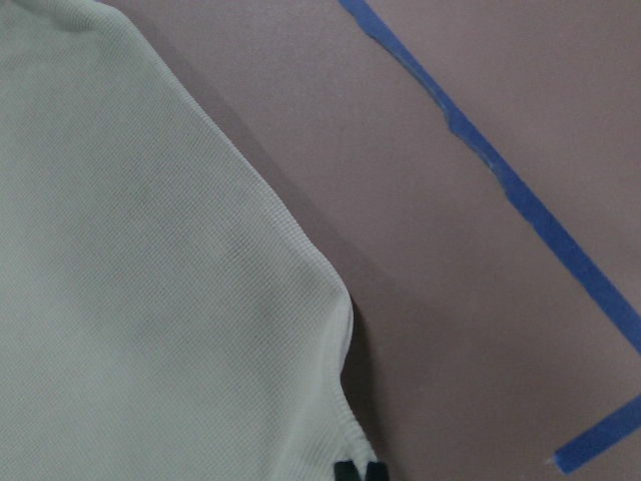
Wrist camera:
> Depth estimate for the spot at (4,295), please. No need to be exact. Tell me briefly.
The spot at (4,295) has a depth from the camera of 26 cm.
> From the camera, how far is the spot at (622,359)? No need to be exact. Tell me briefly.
The z-distance from the camera to the spot at (622,359) is 19 cm.
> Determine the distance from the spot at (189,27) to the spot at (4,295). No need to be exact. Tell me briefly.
Measured point to point, the spot at (189,27) and the spot at (4,295) are 18 cm apart.
